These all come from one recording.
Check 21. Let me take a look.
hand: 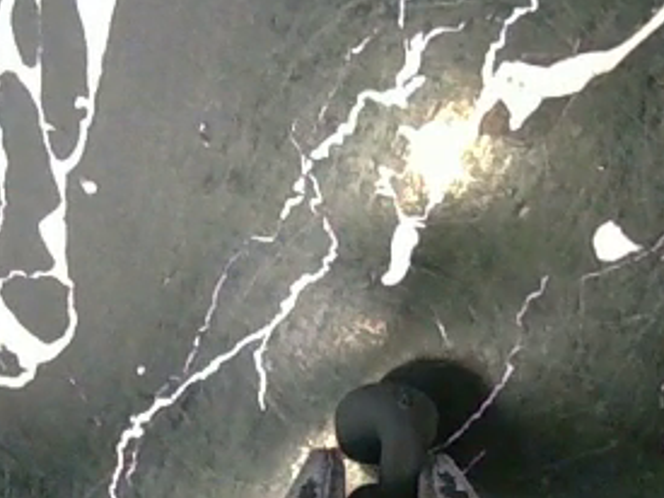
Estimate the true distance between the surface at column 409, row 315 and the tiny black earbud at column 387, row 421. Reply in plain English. The vector from the surface at column 409, row 315 to the tiny black earbud at column 387, row 421 has a length of 1.8cm.
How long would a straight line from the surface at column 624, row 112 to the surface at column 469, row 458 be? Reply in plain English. A straight line from the surface at column 624, row 112 to the surface at column 469, row 458 would be 5.8cm long.
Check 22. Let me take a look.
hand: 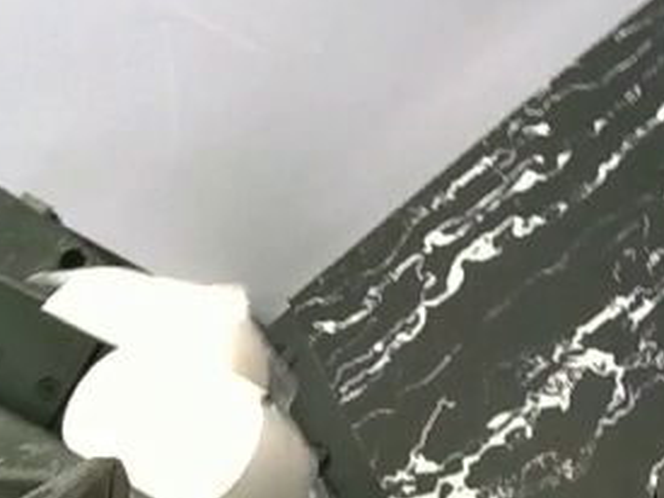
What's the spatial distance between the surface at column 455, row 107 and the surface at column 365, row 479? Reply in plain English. As the crow flies, the surface at column 455, row 107 to the surface at column 365, row 479 is 31.1cm.
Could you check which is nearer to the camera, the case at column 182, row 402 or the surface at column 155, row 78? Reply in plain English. Out of the case at column 182, row 402 and the surface at column 155, row 78, closest to the camera is the case at column 182, row 402.
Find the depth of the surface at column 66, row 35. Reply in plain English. The camera sees the surface at column 66, row 35 at a depth of 65.1cm.
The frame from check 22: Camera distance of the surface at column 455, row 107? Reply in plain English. The surface at column 455, row 107 sits 75.0cm from the camera.
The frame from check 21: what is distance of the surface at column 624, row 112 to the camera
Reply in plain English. From where the picture was taken, the surface at column 624, row 112 is about 13.7cm away.
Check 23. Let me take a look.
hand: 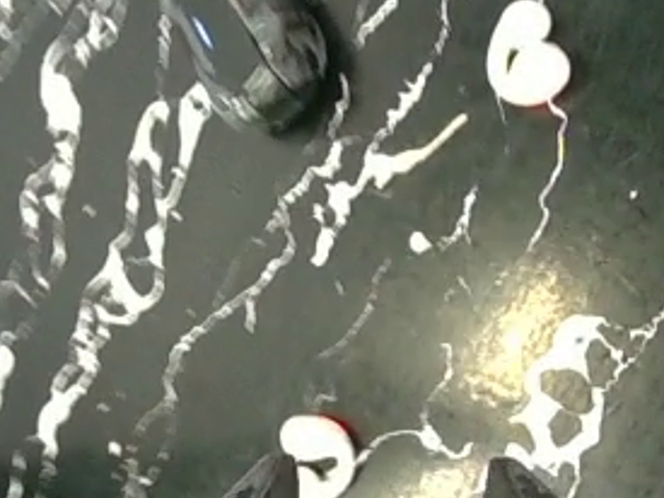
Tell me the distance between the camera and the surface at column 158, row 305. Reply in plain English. The distance from the camera to the surface at column 158, row 305 is 32.9cm.
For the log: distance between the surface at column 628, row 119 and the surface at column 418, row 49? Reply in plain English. distance from the surface at column 628, row 119 to the surface at column 418, row 49 is roughly 6.9cm
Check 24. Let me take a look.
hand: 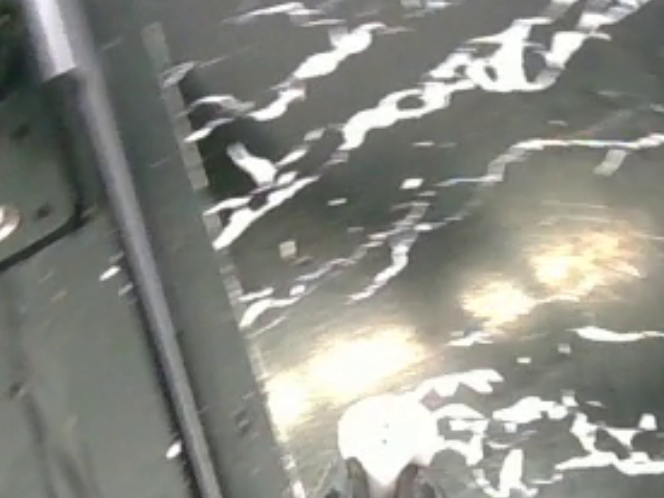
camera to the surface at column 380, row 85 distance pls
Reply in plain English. From where the picture was taken, the surface at column 380, row 85 is about 36.6cm away.
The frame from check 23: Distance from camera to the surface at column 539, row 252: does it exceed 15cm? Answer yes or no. Yes.
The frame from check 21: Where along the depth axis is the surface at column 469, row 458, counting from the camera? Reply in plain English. The camera depth at the surface at column 469, row 458 is 14.8cm.
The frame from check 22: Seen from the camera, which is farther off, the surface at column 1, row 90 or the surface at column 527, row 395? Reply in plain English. Comparing the surface at column 527, row 395 and the surface at column 1, row 90, the more distant object is the surface at column 1, row 90.
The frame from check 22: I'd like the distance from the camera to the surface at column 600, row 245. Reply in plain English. Relative to the camera, the surface at column 600, row 245 sits at a depth of 59.2cm.
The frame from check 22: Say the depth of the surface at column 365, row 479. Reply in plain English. The z-distance from the camera to the surface at column 365, row 479 is 58.9cm.
